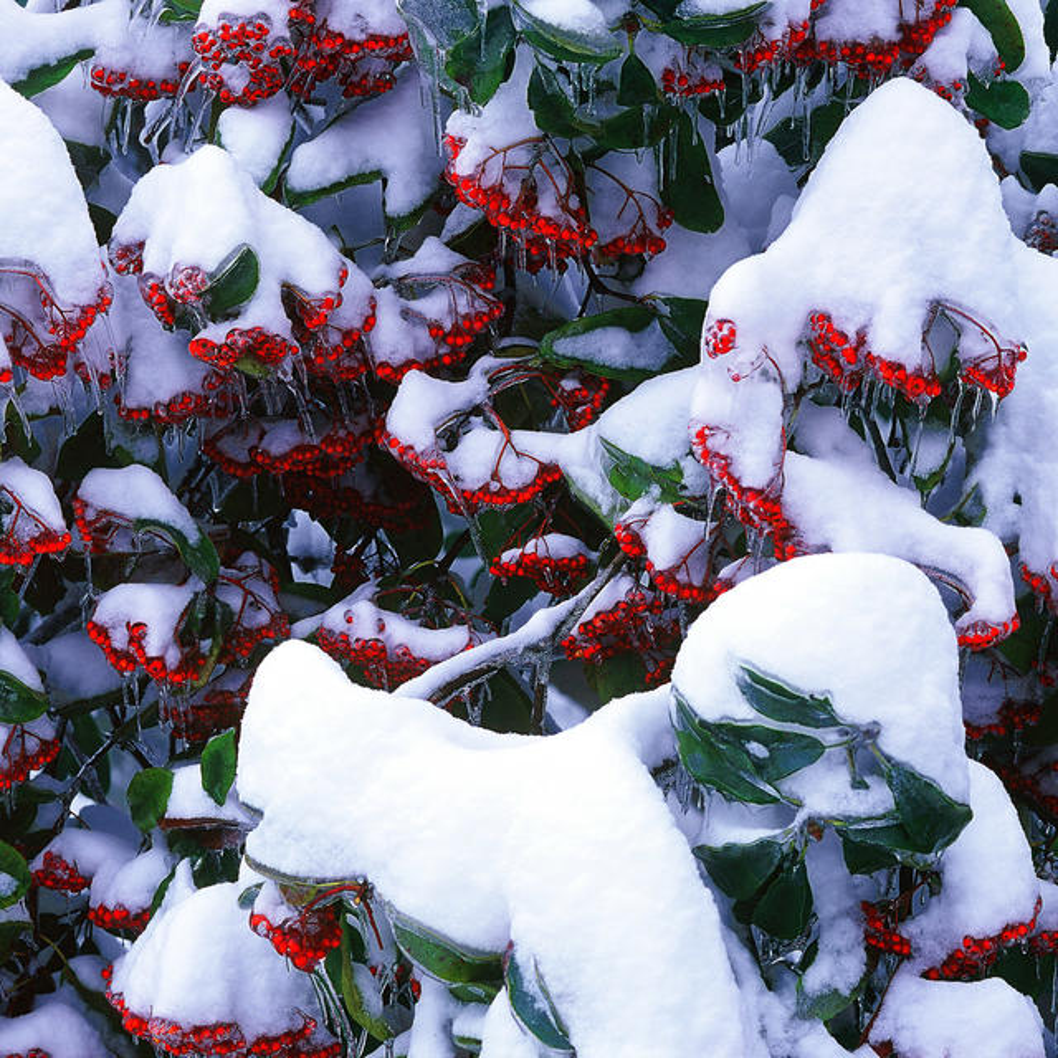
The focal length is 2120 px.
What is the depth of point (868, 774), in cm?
87.8
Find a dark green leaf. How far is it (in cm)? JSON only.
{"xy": [690, 179], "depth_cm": 119.6}
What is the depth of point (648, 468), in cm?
109.9
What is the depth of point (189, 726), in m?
1.358
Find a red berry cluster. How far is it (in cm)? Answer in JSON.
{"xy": [467, 495], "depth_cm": 117.7}
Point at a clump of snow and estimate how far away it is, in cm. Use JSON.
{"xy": [838, 657], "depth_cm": 86.7}
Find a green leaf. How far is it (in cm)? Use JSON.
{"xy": [604, 349], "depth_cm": 117.6}
